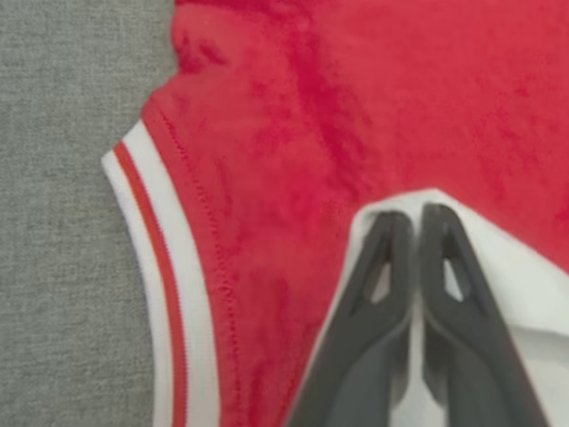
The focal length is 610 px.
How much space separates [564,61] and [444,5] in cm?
4.7

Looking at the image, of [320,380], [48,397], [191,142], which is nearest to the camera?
[320,380]

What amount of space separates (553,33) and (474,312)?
6.24 inches

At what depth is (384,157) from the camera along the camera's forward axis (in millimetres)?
184

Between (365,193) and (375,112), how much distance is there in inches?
1.09

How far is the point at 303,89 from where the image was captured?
0.194 meters

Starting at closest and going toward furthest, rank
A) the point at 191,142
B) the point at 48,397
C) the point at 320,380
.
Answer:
1. the point at 320,380
2. the point at 48,397
3. the point at 191,142

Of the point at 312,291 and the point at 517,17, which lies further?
the point at 517,17

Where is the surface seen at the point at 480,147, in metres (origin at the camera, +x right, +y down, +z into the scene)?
(0.064, -0.022, 0.187)

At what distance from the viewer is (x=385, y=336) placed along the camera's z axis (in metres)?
0.077

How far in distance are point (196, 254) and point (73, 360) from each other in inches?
1.60

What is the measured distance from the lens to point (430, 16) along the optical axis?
7.92 inches

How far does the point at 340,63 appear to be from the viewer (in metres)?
0.193

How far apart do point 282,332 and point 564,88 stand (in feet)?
0.414

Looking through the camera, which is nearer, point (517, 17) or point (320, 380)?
point (320, 380)

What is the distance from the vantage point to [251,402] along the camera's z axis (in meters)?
0.162

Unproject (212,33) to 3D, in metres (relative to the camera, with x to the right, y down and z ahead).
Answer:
(-0.022, -0.059, 0.199)

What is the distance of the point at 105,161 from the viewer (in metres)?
0.186

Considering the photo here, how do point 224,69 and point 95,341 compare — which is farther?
point 224,69

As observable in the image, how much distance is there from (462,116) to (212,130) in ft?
0.261

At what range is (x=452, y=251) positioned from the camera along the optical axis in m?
0.092

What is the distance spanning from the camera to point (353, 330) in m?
0.079

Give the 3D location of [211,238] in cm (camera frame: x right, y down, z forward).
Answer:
(-2.0, 0.7, 17.6)
